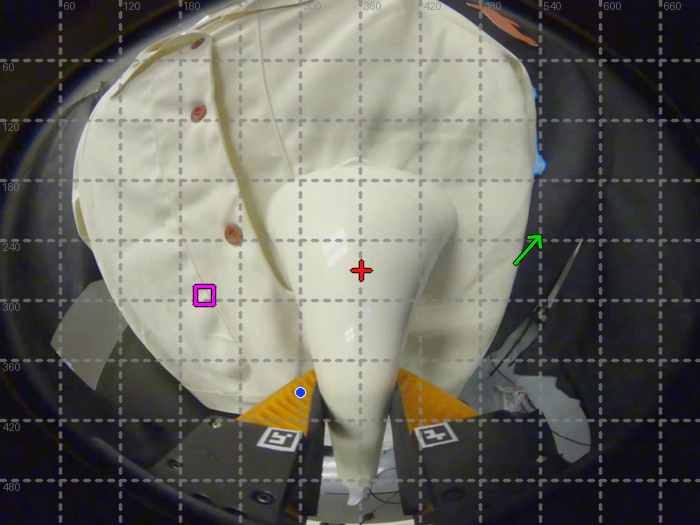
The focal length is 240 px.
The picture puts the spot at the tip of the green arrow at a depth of 49.9cm.
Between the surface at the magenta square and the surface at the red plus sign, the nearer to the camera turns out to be the surface at the red plus sign.
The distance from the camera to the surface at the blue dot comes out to 10.5cm.
